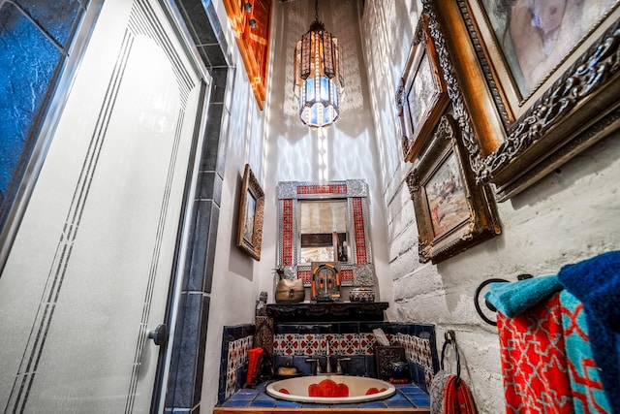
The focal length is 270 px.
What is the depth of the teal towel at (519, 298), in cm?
45.9
